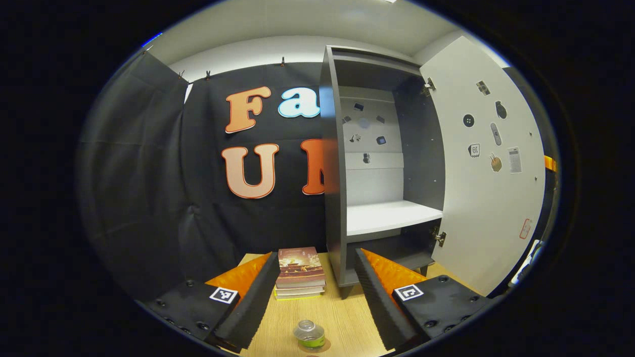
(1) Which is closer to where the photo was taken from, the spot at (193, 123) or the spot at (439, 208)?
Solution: The spot at (439, 208) sits closer.
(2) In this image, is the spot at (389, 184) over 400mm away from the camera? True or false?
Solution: True.
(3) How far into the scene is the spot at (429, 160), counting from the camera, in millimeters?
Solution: The camera is 482mm from the spot at (429, 160).
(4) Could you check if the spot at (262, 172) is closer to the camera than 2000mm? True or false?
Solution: True.
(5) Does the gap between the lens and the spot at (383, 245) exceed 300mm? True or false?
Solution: True.
